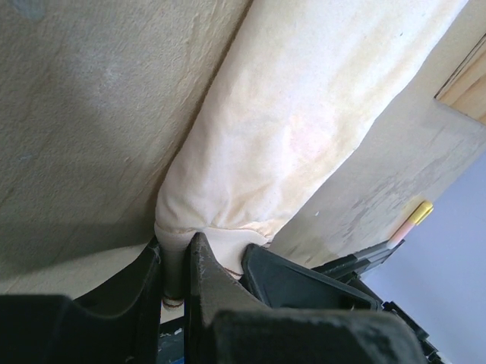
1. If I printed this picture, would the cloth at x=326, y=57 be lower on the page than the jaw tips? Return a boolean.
False.
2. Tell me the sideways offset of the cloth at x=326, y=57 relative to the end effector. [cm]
Best guess: 5.3 cm to the right.
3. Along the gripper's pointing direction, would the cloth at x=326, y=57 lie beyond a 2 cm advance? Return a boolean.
true
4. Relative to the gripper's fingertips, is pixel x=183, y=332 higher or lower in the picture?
Pixel x=183, y=332 is lower in the picture.
